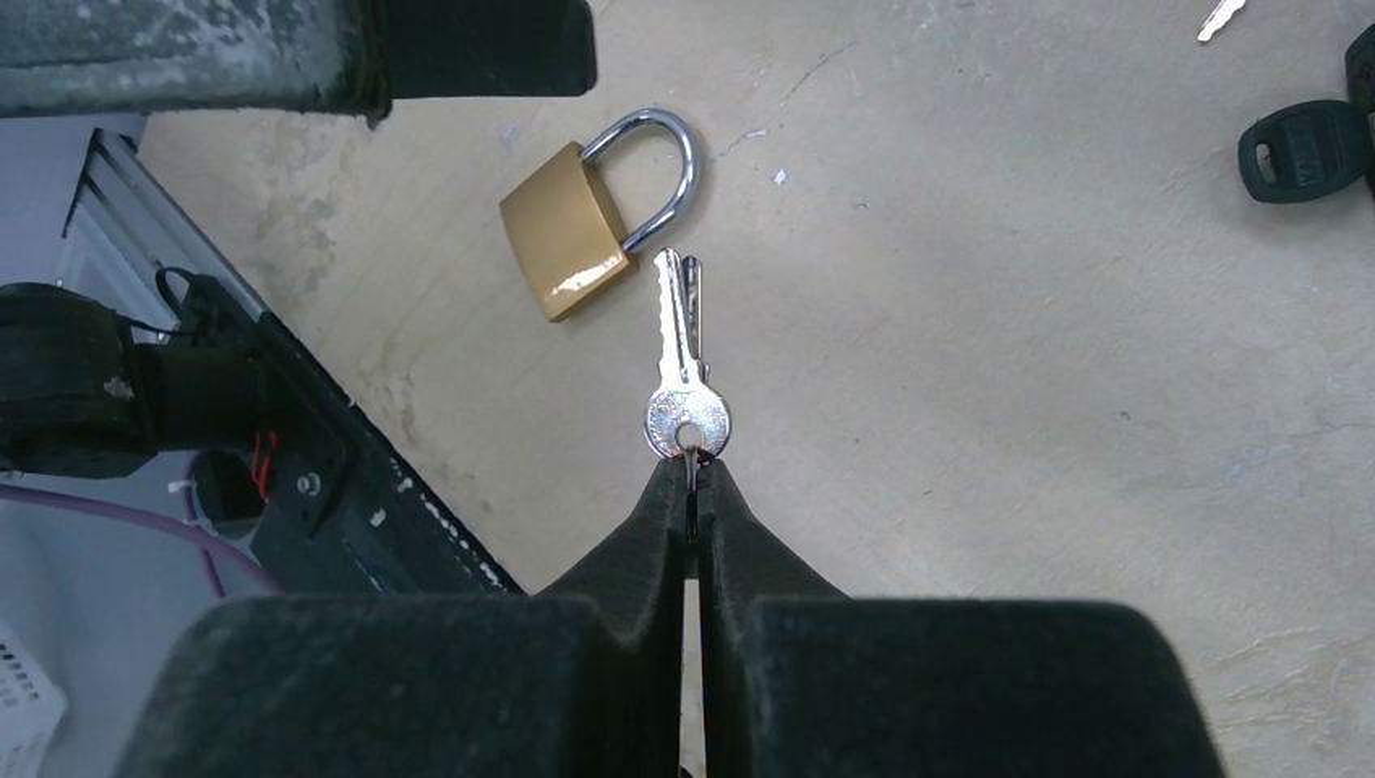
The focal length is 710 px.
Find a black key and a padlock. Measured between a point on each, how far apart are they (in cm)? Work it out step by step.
Black key: pixel (1306, 154), depth ≈ 19.0 cm
Padlock: pixel (574, 243), depth ≈ 31.2 cm
Offset in the image plane ≈ 22.1 cm
Depth offset = 31.2 - 19.0 = 12.2 cm
Total distance = √(offset in the image plane² + depth offset²) = √(22.1² + 12.2²) = 25.2 cm
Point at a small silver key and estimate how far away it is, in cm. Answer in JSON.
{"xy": [685, 401], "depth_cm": 14.6}
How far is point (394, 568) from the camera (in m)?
0.389
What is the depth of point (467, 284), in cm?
36.6
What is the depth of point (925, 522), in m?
0.258
